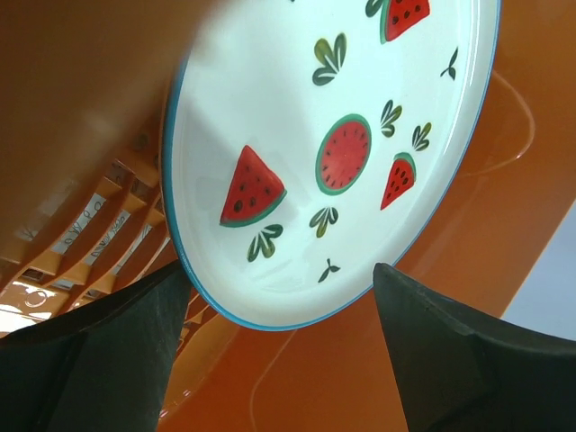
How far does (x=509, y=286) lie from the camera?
0.230m

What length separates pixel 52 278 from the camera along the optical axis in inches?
6.23

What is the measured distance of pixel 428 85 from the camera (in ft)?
0.637

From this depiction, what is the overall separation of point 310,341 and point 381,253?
0.281ft

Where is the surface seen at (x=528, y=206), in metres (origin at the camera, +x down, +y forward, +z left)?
(-0.009, 0.241, -0.171)

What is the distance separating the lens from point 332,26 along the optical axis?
134mm

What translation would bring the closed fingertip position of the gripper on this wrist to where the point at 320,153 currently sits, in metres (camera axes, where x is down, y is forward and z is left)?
(-0.048, 0.014, -0.020)

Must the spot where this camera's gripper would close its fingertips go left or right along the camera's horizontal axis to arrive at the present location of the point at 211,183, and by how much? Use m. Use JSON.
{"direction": "left", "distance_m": 0.024}

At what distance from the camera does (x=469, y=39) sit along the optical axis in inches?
7.64

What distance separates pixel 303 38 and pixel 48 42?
0.297ft

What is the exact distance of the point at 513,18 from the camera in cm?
20.0

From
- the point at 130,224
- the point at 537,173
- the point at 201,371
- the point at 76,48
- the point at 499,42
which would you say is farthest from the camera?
the point at 201,371

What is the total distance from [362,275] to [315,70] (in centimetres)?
13.6

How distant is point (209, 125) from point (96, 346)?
73 mm

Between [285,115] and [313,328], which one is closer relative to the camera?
[285,115]

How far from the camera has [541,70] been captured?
0.213 metres

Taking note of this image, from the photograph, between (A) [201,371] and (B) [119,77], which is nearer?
(B) [119,77]

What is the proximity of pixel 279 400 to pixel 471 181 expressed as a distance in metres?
0.215

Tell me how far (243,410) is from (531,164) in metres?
0.270

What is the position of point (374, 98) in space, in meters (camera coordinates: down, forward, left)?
(-0.059, 0.171, -0.046)

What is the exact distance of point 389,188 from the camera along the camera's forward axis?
217 millimetres

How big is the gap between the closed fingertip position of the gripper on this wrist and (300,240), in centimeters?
3.4

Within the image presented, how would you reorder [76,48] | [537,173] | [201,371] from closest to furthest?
[76,48]
[537,173]
[201,371]

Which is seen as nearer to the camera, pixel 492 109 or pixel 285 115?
pixel 285 115

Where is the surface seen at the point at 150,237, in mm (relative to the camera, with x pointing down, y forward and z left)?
(10, 190, 70)

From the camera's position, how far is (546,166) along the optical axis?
9.36 inches

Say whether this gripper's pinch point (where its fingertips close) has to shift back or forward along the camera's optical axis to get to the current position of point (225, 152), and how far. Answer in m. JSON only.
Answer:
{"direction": "back", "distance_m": 0.023}
